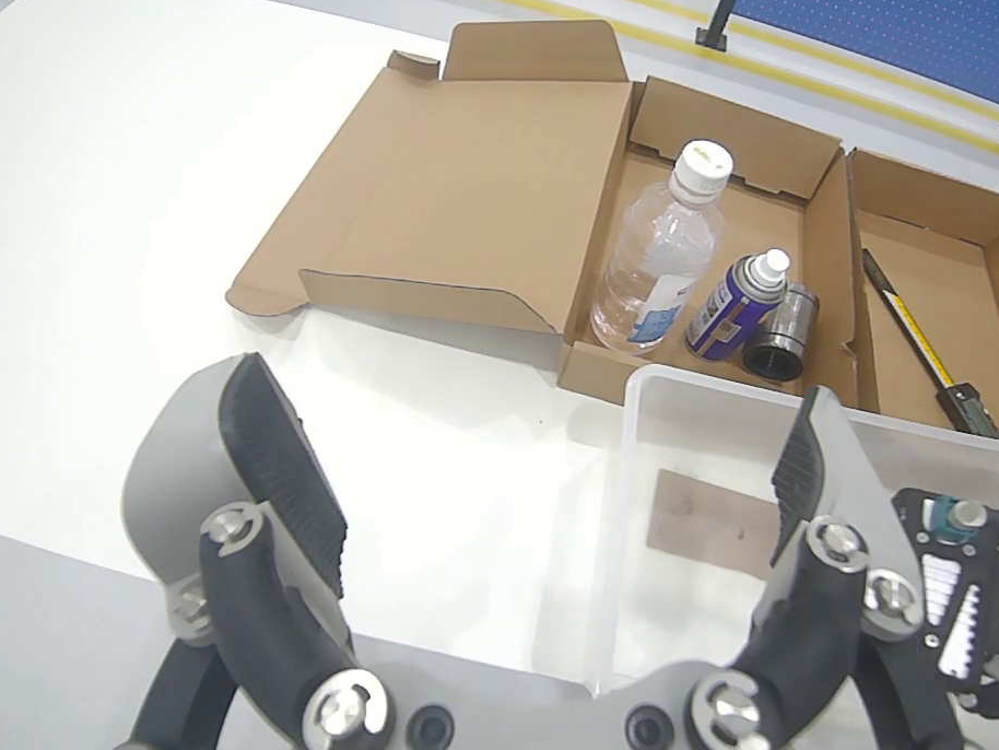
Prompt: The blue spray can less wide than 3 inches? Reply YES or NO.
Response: YES.

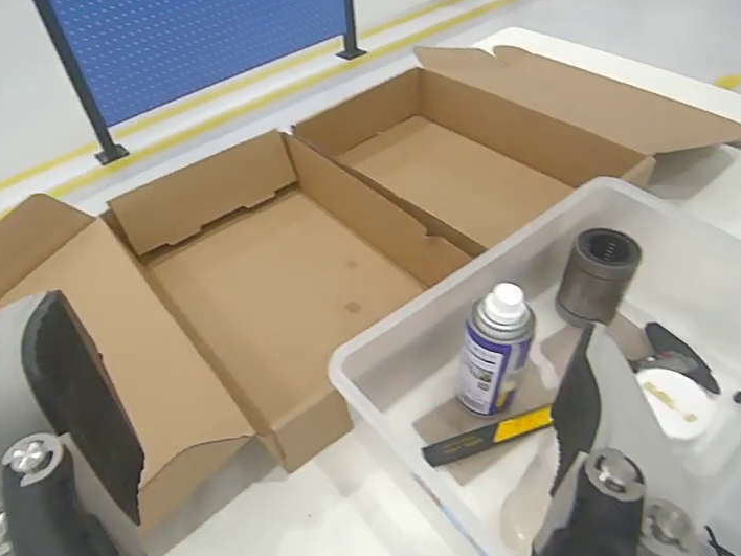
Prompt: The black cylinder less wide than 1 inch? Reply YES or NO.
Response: NO.

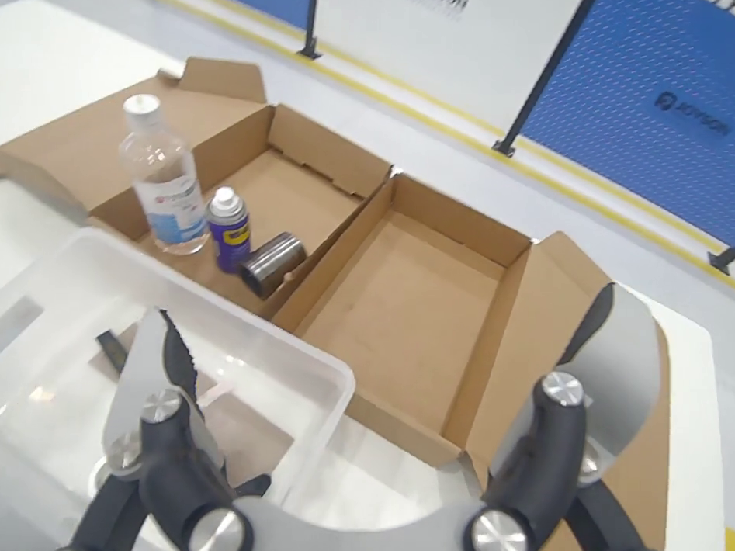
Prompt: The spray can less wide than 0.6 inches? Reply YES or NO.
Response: NO.

